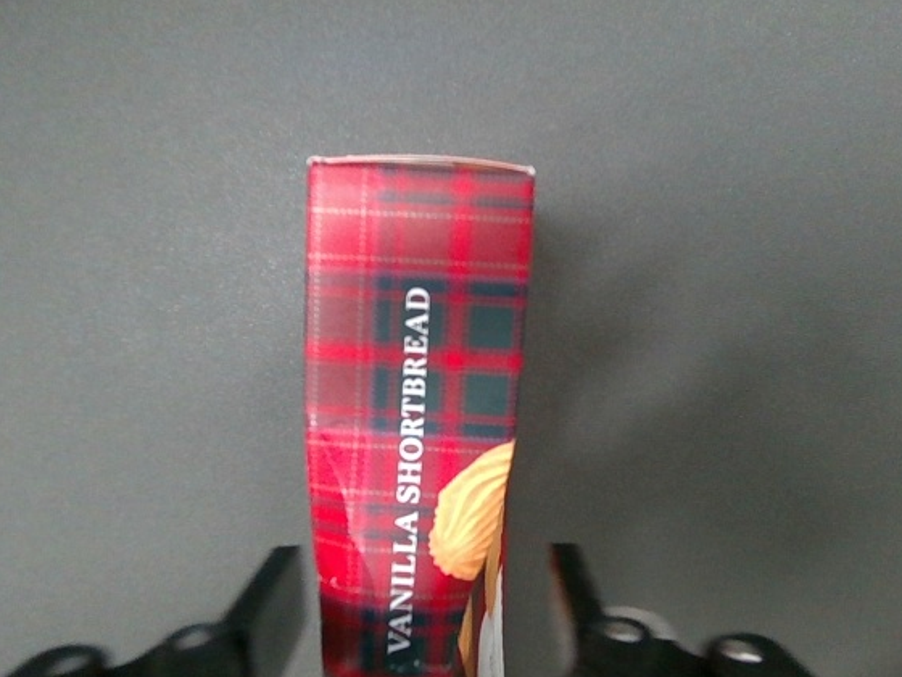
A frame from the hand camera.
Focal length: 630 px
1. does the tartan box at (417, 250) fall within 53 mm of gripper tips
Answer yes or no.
No.
